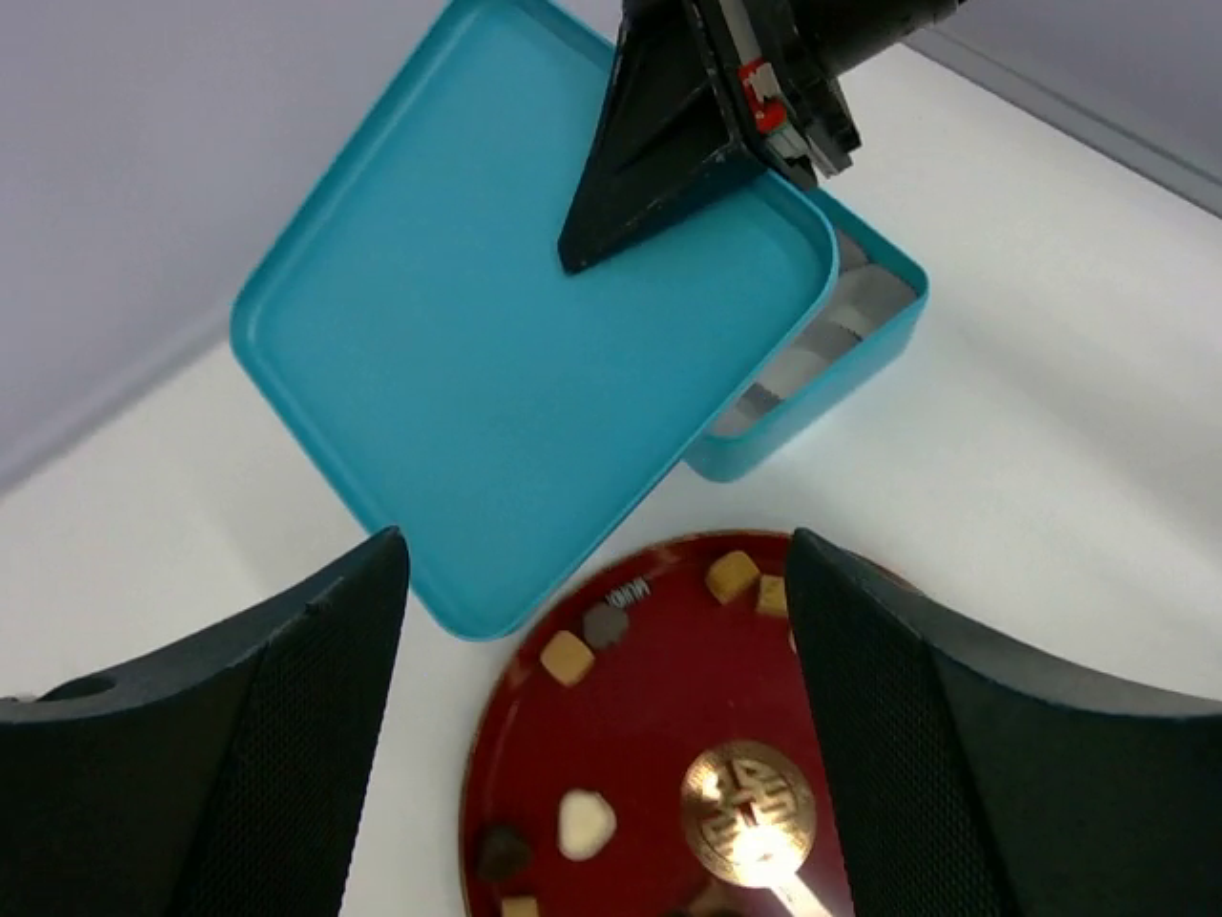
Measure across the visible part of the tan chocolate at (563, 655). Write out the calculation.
Physical span ≈ 2.7 cm
Edges: (550, 642), (584, 676)
Span in the image = √((584 - 550)² + (676 - 642)²) = 48 px
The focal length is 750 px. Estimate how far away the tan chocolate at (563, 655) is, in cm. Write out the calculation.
Distance = focal length · physical span / span in the image = 750 · 2.7 / 48 = 42.2 cm
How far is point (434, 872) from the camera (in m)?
0.400
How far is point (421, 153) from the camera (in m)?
0.294
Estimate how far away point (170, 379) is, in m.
0.560
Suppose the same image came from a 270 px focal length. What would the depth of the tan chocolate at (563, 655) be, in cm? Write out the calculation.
Distance = focal length · physical span / span in the image = 270 · 2.7 / 48 = 15.2 cm
